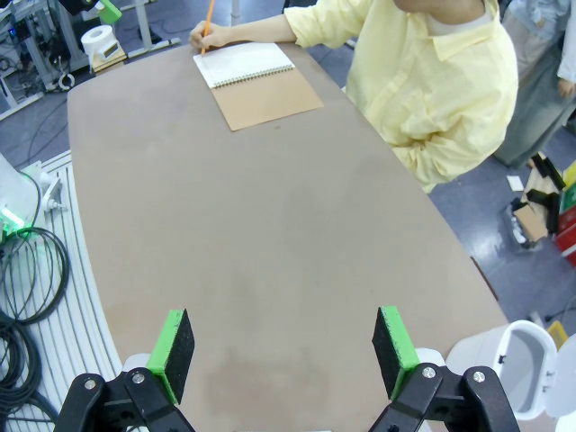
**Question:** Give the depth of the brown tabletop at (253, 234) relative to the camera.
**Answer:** Approximately 517 mm.

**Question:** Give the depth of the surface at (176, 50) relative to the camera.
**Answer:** Approximately 724 mm.

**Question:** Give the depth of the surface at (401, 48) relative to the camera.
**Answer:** Approximately 612 mm.

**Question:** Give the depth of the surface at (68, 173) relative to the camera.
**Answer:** Approximately 696 mm.

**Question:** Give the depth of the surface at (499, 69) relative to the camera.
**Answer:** Approximately 467 mm.

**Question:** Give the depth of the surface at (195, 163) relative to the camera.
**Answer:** Approximately 568 mm.

